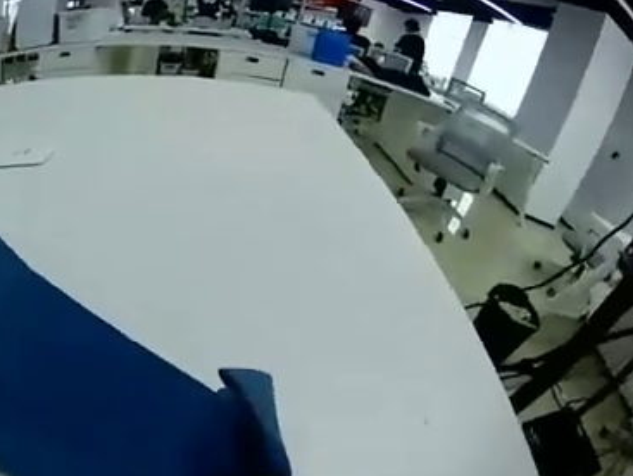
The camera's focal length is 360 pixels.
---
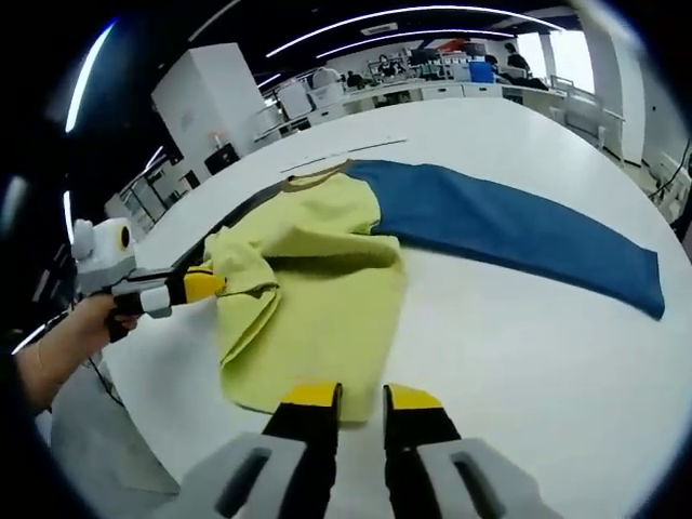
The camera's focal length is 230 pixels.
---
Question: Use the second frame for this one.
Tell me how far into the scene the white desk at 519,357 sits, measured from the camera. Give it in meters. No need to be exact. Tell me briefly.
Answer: Approximately 0.10 m.

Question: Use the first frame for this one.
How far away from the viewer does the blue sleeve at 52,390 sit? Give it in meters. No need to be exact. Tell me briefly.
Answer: It's about 0.14 m away.

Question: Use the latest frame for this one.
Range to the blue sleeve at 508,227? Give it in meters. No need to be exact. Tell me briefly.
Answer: I'd estimate 0.16 m.

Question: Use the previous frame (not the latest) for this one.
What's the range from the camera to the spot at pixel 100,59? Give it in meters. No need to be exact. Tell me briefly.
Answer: Roughly 1.80 m from the viewpoint.

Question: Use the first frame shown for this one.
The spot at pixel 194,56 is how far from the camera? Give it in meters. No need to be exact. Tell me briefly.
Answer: The camera is 4.05 m from the spot at pixel 194,56.

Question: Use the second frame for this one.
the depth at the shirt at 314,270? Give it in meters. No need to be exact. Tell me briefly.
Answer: Around 0.20 m.

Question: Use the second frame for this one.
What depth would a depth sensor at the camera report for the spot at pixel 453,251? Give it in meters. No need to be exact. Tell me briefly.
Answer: It's 0.17 m away.

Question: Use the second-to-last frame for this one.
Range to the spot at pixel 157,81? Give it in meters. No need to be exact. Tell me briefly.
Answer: Approximately 0.77 m.

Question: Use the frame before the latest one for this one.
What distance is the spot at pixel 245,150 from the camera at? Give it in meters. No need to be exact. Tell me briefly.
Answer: Depth: 0.49 m.

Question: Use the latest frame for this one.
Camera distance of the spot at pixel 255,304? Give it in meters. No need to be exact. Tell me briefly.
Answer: 0.18 m, roughly.

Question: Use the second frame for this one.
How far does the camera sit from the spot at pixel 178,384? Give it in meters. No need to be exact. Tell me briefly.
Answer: Close to 0.17 m.

